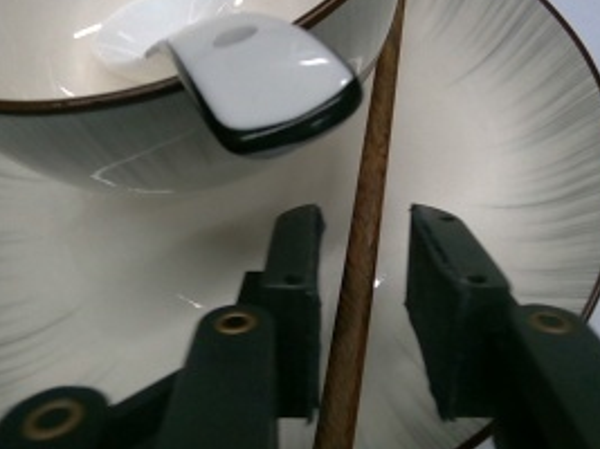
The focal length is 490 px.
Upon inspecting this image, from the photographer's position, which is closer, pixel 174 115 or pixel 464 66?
pixel 174 115

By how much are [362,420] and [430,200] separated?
0.06 meters

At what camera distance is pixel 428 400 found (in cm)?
10.4

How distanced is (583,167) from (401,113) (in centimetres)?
5.5

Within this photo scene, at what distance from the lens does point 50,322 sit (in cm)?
12.8

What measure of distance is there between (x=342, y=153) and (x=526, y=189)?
0.171 ft

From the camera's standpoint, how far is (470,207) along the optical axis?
132mm

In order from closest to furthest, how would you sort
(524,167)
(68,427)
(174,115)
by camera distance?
(68,427), (174,115), (524,167)

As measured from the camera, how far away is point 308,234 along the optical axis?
93 mm

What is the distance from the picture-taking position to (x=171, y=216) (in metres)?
0.14

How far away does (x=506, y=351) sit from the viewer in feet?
0.21

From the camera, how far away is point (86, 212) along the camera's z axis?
0.15 meters

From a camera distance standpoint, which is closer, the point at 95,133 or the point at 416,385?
the point at 95,133

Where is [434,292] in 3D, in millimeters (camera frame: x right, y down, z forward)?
(22, 11, 78)

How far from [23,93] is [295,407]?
0.10 m

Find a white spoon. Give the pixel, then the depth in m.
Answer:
(259, 75), 0.057 m

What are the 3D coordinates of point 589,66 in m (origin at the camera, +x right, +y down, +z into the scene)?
(0.074, -0.041, 0.121)

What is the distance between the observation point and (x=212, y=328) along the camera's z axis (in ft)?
0.22
